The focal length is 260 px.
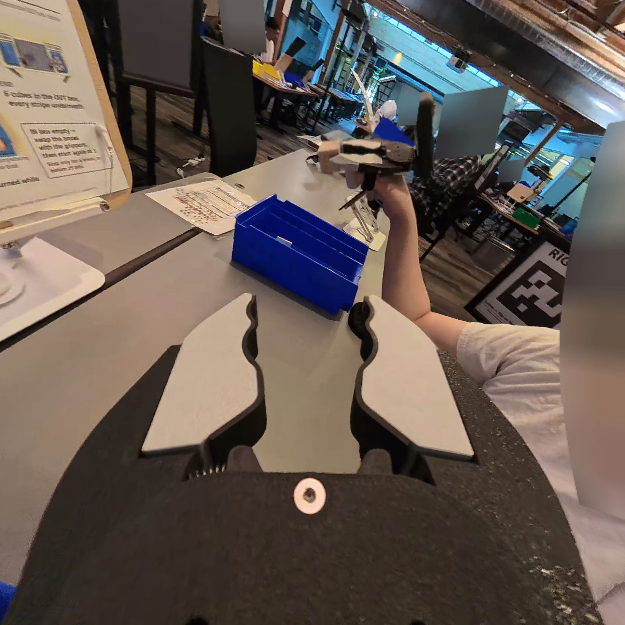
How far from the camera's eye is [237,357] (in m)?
0.086

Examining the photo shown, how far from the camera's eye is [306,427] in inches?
15.02

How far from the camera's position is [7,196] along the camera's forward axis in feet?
0.805

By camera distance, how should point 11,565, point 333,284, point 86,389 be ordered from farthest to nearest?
1. point 333,284
2. point 86,389
3. point 11,565

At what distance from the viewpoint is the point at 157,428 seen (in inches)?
2.53

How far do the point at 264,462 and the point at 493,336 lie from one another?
0.405 meters

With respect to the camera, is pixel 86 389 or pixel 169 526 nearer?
pixel 169 526

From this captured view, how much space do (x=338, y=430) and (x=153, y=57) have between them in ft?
3.317

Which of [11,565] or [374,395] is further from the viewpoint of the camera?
[11,565]

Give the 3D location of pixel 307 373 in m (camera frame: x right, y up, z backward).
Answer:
(-0.009, -0.105, -0.450)

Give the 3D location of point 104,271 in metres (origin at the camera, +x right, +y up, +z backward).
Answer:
(-0.336, 0.067, -0.424)

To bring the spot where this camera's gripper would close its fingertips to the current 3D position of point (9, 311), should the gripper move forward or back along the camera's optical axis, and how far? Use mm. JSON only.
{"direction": "forward", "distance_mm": 180}

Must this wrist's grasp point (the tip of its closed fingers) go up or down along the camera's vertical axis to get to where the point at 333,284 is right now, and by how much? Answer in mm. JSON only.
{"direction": "up", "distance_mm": 51}

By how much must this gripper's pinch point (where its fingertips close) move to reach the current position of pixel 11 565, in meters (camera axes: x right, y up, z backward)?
(-0.234, -0.206, -0.060)

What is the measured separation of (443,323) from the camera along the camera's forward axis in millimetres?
500

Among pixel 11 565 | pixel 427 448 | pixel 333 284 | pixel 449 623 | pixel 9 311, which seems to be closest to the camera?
pixel 449 623

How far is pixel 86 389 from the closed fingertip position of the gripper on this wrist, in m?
0.320

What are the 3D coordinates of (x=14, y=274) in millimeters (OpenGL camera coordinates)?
(-400, 51, -352)

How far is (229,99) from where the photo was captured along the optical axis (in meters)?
1.120

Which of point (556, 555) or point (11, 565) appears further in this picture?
point (11, 565)

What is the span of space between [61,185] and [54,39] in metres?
0.135

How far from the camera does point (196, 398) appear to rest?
0.237ft

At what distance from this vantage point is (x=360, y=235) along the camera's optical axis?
106.4 cm

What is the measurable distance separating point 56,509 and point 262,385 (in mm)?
47

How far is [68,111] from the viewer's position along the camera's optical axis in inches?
11.09

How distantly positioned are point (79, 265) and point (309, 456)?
0.452 metres
